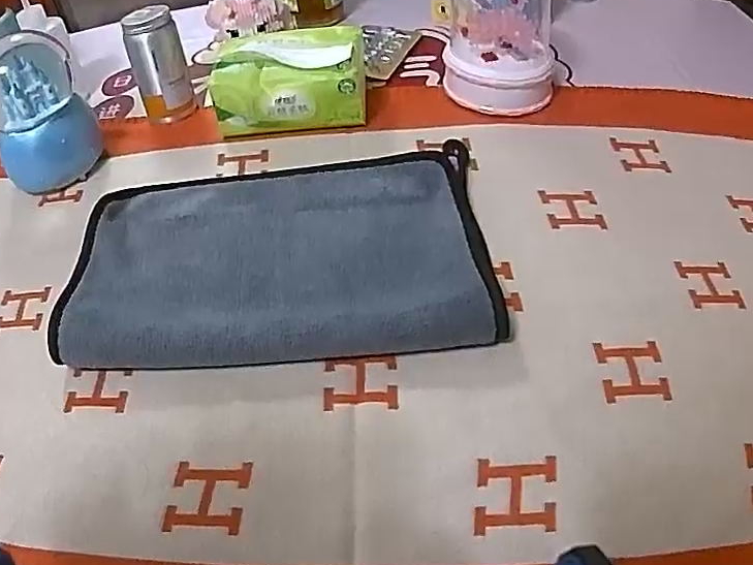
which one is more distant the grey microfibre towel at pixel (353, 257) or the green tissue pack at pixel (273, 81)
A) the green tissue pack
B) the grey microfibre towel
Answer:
A)
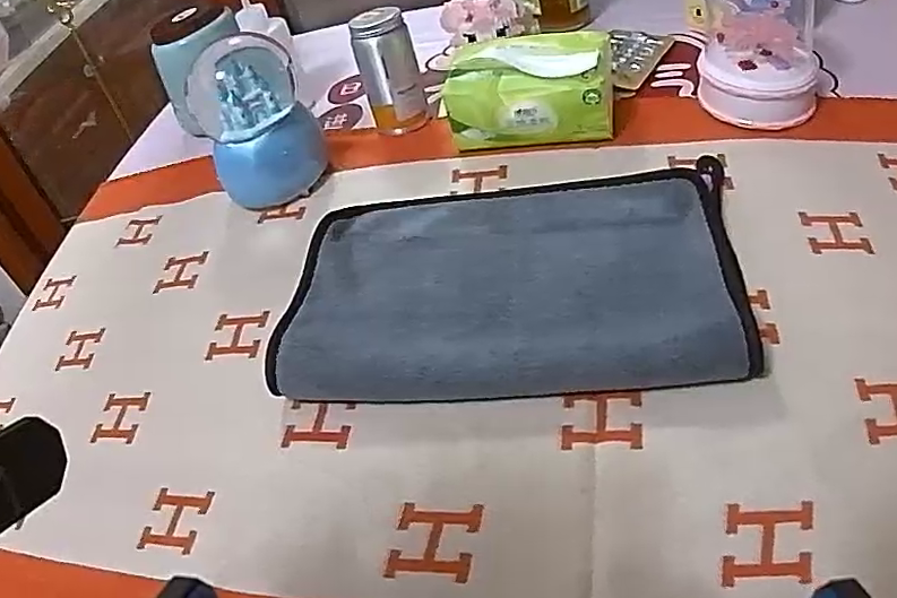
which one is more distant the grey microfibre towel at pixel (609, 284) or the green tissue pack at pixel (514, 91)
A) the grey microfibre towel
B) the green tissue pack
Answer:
B)
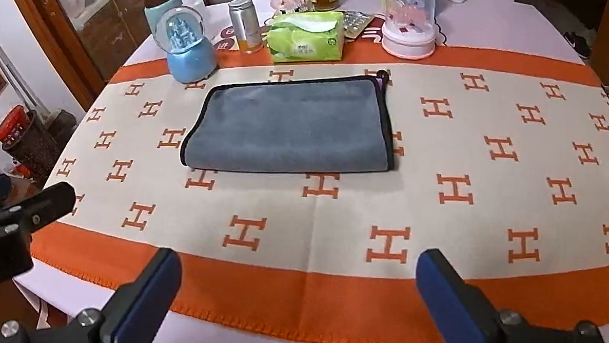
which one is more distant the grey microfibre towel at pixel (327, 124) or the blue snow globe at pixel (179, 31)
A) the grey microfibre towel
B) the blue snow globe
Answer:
B)
